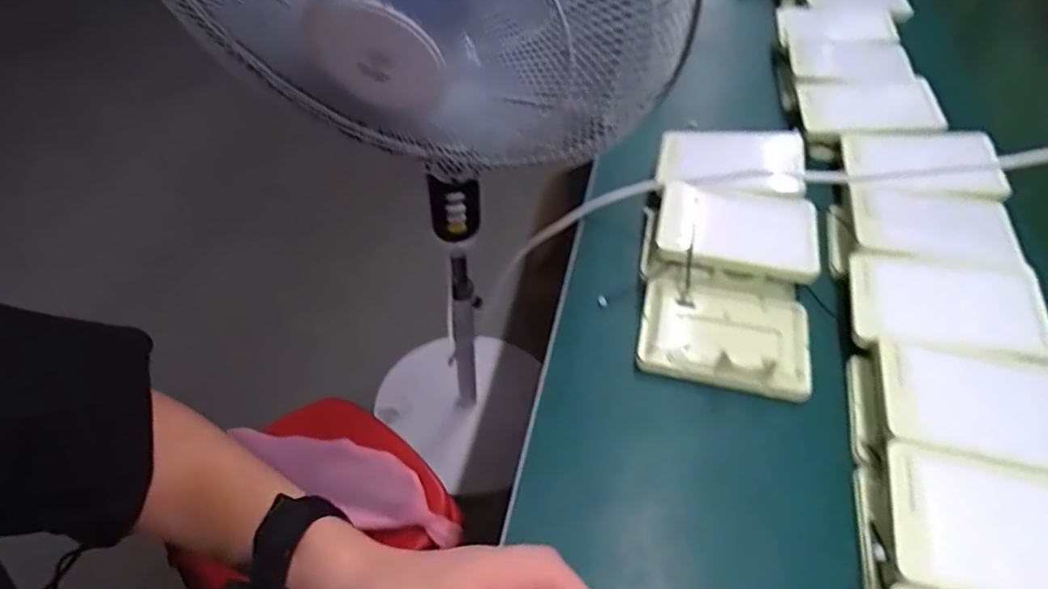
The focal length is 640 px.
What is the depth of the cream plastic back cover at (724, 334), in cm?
53.0
